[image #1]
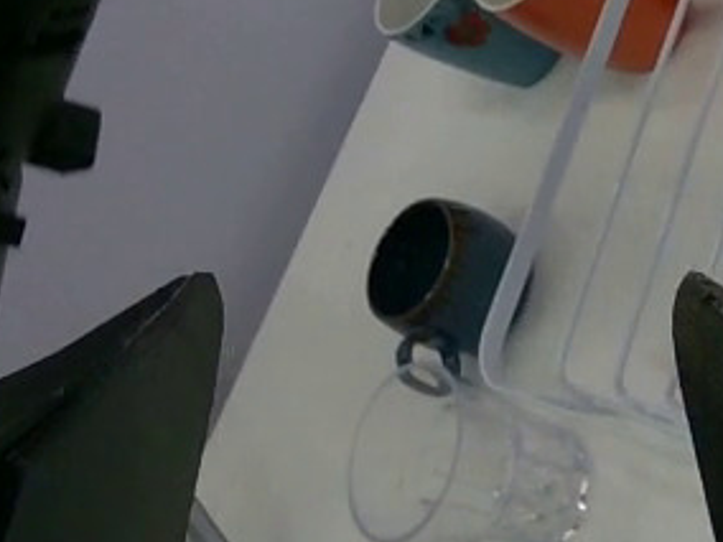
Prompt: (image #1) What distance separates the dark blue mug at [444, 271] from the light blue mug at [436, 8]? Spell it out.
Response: fifteen centimetres

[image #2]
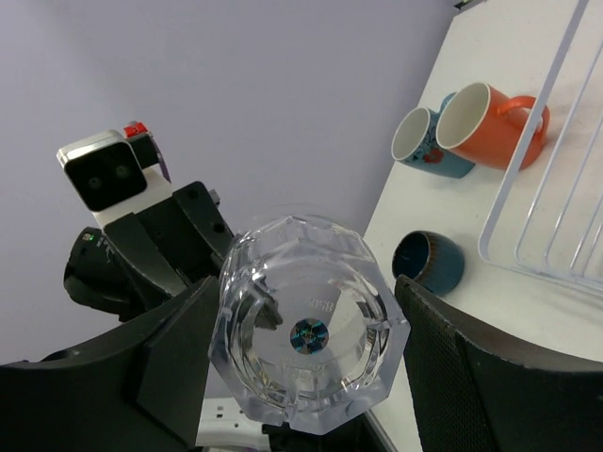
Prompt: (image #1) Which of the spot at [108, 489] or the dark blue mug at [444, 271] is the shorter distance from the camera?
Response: the spot at [108, 489]

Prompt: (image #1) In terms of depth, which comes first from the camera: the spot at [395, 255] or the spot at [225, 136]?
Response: the spot at [395, 255]

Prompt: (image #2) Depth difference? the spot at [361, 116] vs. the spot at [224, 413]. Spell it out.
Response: twenty-five centimetres

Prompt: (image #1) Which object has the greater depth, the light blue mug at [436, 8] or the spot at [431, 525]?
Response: the light blue mug at [436, 8]

